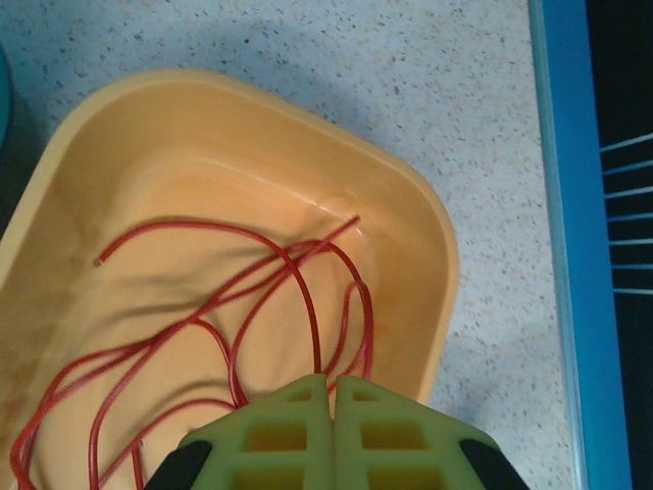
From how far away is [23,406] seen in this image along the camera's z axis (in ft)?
0.554

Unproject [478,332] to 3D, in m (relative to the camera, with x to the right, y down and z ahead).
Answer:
(0.097, 0.054, 0.257)

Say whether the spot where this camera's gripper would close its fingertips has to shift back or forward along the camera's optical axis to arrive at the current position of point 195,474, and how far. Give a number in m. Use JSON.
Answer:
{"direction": "back", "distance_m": 0.037}

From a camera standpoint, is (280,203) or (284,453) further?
(280,203)

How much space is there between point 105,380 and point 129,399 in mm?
14

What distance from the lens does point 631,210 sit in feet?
0.957

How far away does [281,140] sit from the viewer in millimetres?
170

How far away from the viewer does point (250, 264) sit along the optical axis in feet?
0.680

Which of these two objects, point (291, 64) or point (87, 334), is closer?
point (87, 334)

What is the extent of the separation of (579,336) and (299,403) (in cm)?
29.8

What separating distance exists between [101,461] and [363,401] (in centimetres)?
16.8

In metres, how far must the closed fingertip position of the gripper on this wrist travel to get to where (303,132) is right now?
0.106

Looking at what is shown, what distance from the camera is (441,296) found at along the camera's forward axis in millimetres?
175

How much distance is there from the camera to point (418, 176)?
17.0 centimetres

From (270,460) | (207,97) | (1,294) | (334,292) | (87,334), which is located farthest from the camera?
(334,292)

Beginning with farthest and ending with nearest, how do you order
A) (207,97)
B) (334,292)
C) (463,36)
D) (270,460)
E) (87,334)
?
(463,36)
(334,292)
(87,334)
(207,97)
(270,460)

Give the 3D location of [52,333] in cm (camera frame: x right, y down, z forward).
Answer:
(-12.0, 3.7, 17.2)

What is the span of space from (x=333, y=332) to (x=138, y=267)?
105 millimetres

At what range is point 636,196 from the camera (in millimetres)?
288

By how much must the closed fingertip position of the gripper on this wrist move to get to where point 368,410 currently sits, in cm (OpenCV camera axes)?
(0.6, -0.5, -2.0)

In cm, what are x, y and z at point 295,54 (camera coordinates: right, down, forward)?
(-1.8, -11.0, 22.5)

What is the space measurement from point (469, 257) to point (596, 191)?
0.139 meters

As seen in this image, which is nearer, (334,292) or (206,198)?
(206,198)

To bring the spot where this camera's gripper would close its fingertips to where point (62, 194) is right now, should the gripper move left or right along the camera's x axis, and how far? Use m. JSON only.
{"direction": "left", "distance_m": 0.094}

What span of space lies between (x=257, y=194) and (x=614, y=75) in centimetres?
28.6

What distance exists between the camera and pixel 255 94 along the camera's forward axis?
0.150 meters

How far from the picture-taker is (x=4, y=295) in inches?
4.93
